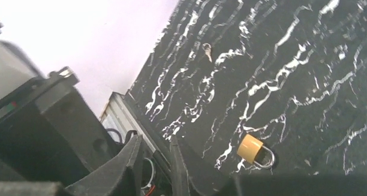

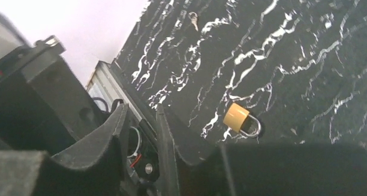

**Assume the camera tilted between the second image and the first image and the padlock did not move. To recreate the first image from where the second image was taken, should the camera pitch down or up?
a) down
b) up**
b

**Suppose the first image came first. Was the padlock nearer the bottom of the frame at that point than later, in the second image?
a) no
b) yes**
b

